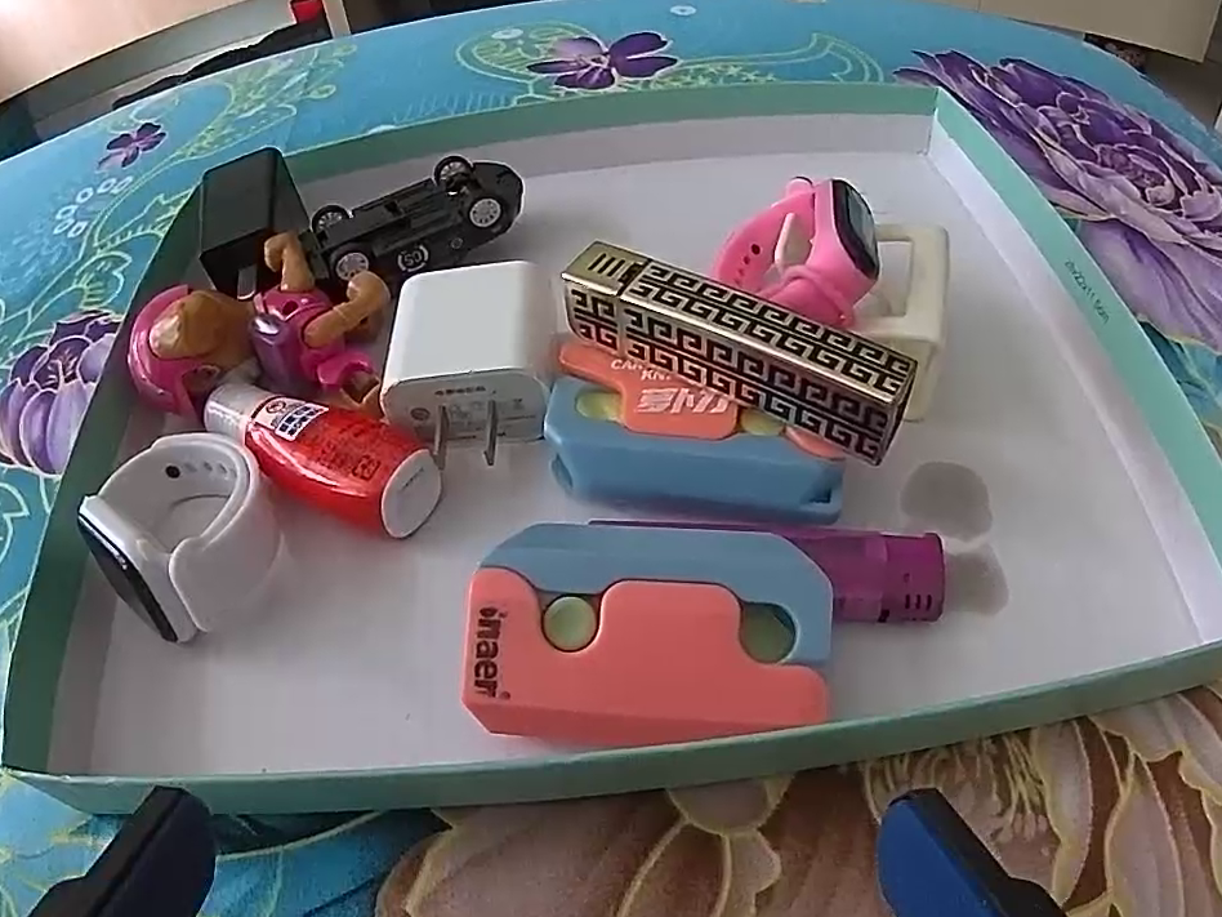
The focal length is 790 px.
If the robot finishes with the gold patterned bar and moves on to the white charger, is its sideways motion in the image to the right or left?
Left
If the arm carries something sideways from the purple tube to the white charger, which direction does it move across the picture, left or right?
Left
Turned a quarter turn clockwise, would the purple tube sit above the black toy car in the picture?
No
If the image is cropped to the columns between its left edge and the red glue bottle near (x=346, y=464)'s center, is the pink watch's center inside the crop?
No
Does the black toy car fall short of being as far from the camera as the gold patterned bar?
No
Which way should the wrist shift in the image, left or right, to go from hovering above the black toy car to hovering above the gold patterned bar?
Right
